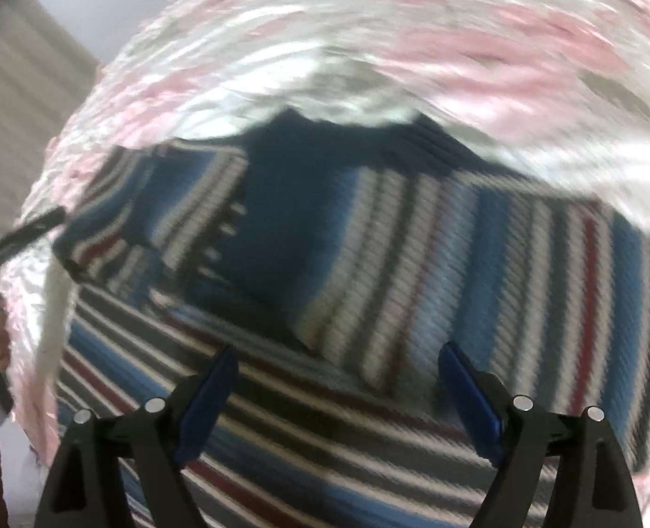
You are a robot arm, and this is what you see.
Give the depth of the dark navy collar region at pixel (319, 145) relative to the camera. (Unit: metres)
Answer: 0.220 metres
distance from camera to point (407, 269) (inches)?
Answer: 6.7 inches
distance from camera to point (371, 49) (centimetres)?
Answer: 24.9 centimetres
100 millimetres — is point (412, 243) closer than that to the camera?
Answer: No
